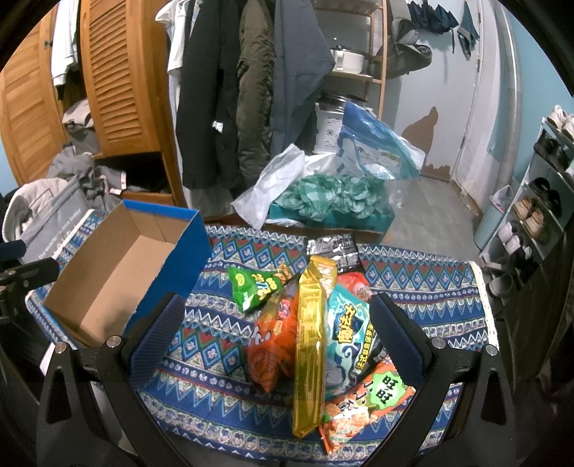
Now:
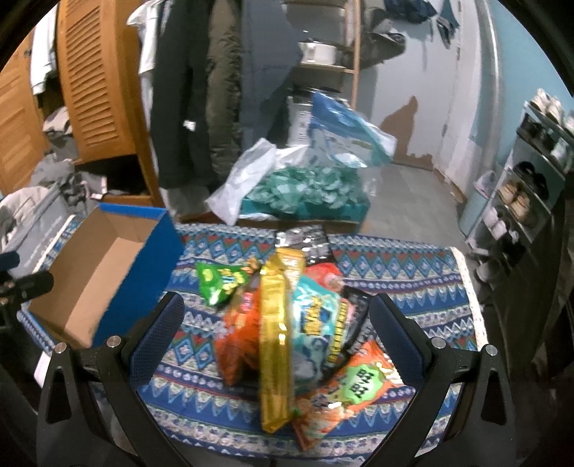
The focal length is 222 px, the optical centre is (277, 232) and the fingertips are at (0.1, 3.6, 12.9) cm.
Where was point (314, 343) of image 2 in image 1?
[345, 350]
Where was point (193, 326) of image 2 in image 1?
[221, 330]
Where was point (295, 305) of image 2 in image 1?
[329, 313]
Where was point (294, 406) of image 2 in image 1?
[323, 411]
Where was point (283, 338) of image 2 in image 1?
[318, 346]
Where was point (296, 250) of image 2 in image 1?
[327, 259]
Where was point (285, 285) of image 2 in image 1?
[321, 294]
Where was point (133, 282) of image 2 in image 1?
[162, 284]
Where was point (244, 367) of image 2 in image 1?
[279, 373]
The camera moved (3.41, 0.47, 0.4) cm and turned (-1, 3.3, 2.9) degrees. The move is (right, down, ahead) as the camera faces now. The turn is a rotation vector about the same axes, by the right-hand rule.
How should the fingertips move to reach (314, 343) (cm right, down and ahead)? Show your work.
Match in image 1: (345, 350)
Lens distortion: too large to triangulate
Depth by eye ≈ 25.3 cm
Right of the camera ≈ 4.7 cm
Down from the camera ≈ 14.0 cm
Offset = (right, down, depth) - fingertips = (4.7, 14.0, 25.3) - (0.1, 3.6, 12.9) = (4.6, 10.4, 12.4) cm
Is that point where the fingertips would close? no
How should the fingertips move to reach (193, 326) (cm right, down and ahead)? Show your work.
Match in image 1: (221, 330)
Lens distortion: too large to triangulate
Depth by eye ≈ 30.5 cm
Right of the camera ≈ -13.1 cm
Down from the camera ≈ 14.6 cm
Offset = (right, down, depth) - fingertips = (-13.1, 14.6, 30.5) - (0.1, 3.6, 12.9) = (-13.2, 11.0, 17.6) cm
Is that point where the fingertips would close? no
